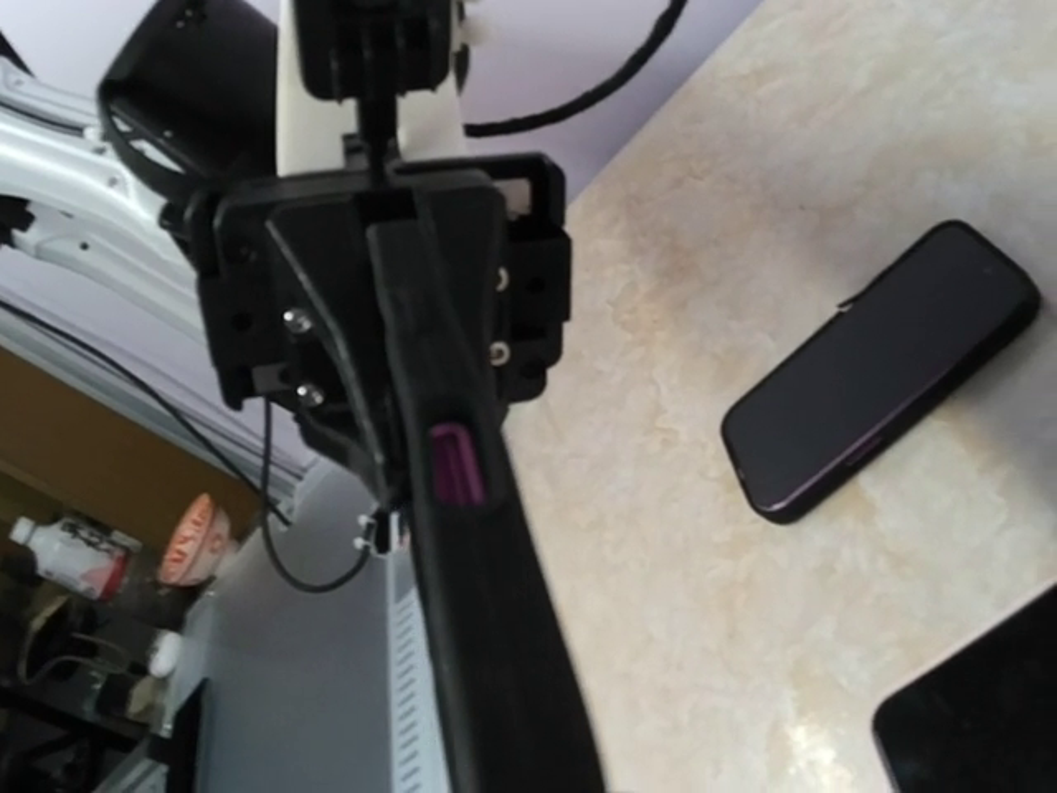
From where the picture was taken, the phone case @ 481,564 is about 8.6cm away.
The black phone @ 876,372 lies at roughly 34.3cm from the camera.
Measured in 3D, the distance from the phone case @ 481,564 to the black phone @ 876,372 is 30.2cm.
